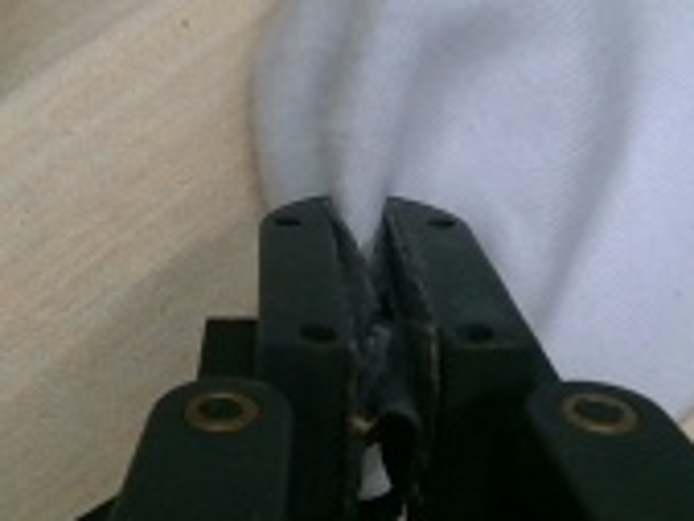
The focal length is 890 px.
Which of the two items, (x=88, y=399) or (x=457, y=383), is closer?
(x=457, y=383)

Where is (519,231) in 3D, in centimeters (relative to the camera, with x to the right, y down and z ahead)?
(2.2, -0.4, 11.5)

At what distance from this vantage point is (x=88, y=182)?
0.381ft

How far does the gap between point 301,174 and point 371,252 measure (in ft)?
0.051

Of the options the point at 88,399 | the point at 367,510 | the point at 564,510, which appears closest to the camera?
the point at 564,510

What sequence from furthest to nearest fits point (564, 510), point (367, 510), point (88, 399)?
point (88, 399), point (367, 510), point (564, 510)

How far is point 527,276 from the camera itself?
114mm

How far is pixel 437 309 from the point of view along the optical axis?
0.266 ft

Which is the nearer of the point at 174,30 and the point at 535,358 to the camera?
the point at 535,358

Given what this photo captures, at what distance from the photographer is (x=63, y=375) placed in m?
0.108

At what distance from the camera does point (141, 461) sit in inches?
2.51

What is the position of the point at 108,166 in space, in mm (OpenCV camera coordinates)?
(-32, -13, 117)

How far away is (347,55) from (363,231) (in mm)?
24

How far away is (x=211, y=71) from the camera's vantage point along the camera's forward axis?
125 millimetres

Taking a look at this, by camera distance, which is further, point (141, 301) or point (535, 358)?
point (141, 301)

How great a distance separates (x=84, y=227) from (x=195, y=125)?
21 millimetres

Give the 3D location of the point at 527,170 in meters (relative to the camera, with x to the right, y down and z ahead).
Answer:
(0.023, -0.012, 0.117)

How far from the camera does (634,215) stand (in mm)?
132

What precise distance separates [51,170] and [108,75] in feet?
0.053

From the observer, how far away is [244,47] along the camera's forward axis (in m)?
0.127

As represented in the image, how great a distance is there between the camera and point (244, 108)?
12.4 centimetres

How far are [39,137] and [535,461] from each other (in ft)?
0.260

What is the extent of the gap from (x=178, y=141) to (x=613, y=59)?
67 mm
